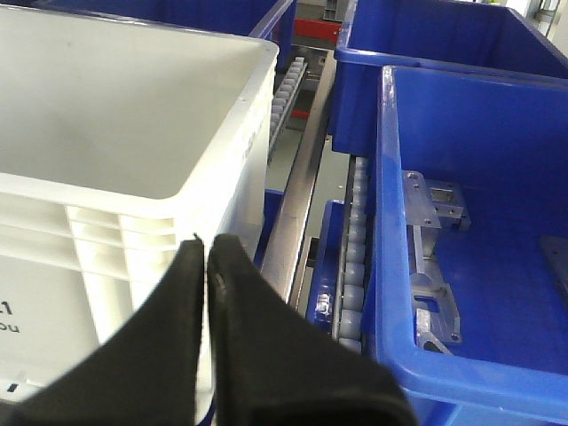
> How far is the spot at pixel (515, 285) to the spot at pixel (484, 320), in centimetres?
Approximately 7.2 cm.
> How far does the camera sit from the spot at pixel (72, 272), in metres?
Roughly 0.234 m from the viewpoint.
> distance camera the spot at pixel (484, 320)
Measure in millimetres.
Depth: 432 mm.
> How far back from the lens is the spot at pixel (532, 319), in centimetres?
43.6 cm from the camera.
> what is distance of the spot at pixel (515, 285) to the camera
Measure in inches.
Approximately 18.6 in.
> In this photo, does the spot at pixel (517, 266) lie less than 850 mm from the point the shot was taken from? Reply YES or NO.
YES
